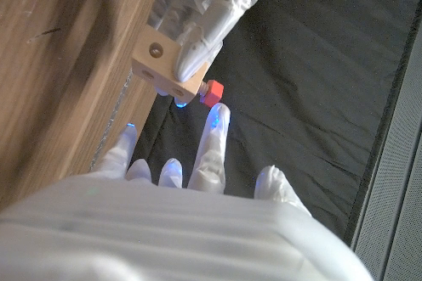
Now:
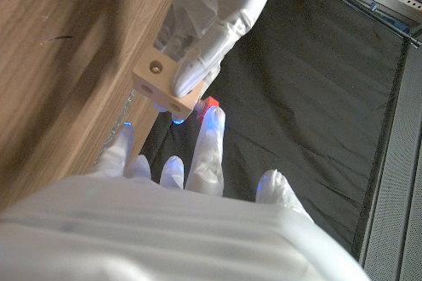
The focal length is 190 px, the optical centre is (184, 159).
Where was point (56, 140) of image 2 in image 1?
[55, 137]
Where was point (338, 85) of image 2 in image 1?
[344, 54]
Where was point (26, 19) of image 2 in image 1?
[9, 18]
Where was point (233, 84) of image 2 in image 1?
[234, 58]
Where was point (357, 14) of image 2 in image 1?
out of view
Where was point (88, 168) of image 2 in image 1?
[90, 158]
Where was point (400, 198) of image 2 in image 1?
[400, 167]
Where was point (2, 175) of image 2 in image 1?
[7, 178]
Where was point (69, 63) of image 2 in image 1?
[60, 57]
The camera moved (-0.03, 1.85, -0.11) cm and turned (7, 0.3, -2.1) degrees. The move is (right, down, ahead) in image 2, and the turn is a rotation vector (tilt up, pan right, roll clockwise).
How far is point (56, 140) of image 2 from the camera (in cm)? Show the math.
Match in image 1: (55, 137)
Lens distortion: small
Corrected for the turn = (55, 137) rotated by (-7, -0.3, 2.1) degrees = (55, 156)
Shift in y = 156 − 140 = 16 px
Pixels from centre = 156 − 159 = -3 px
Depth = (focal length × move down − pixels from centre × move ahead) ÷ shift = (190 × 1.85 − (-3) × (-0.11)) ÷ 16 = (351.5 − 0.33) ÷ 16 = 351.17 ÷ 16 = 21.9 cm
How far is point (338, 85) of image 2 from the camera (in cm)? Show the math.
Match in image 1: (344, 54)
Lens distortion: small, but non-square pixels can throw off triangulation
Estimated depth ≈ 73.1 cm
